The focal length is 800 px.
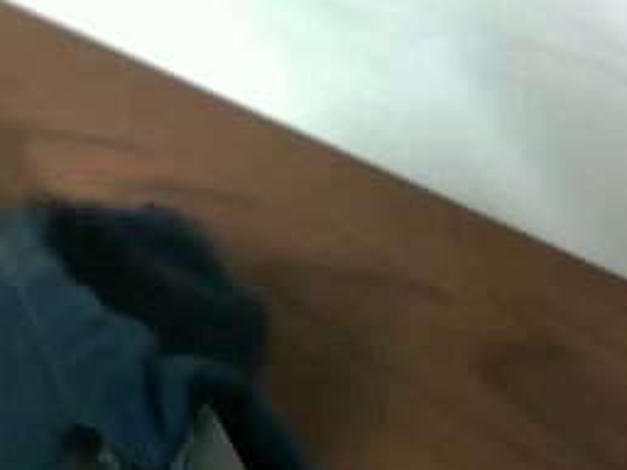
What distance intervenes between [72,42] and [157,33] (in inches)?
3.01

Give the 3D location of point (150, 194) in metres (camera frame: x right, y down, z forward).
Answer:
(-0.105, -0.026, 0.505)

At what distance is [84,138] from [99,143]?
0.011 meters

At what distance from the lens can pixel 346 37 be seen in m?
0.465

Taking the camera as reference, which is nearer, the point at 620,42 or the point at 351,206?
the point at 620,42

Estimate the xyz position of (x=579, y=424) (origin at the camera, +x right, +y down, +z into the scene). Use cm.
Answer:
(13.9, 10.2, 47.7)

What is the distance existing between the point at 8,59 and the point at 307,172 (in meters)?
0.231

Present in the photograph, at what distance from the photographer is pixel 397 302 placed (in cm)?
49.6

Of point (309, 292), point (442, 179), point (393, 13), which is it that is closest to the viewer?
point (393, 13)

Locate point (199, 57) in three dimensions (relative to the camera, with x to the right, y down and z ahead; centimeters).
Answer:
(-7.7, -12.1, 53.1)

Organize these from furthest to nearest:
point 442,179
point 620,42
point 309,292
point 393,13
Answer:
point 442,179 → point 309,292 → point 393,13 → point 620,42

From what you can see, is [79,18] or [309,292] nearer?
[309,292]

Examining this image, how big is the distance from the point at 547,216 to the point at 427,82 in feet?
0.376

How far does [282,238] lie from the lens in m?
0.505

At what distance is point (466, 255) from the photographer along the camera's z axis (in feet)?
1.706

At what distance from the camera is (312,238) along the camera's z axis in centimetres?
50.8

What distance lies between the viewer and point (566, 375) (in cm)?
49.1

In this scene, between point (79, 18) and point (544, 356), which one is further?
point (79, 18)

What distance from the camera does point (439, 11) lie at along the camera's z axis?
0.427 meters

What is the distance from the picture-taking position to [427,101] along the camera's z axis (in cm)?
48.1

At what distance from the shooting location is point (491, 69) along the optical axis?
0.443 metres

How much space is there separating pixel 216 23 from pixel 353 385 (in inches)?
9.27

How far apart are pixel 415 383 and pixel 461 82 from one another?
169 mm
